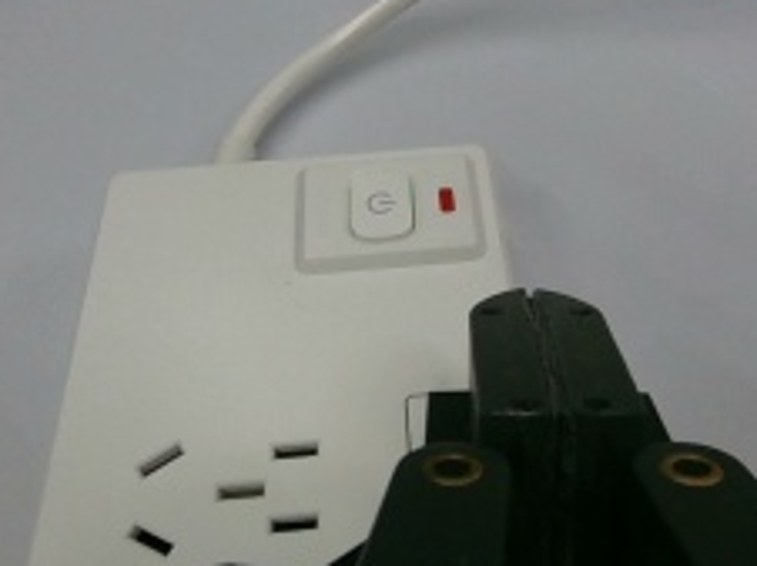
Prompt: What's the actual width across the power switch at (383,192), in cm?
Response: 1.3cm

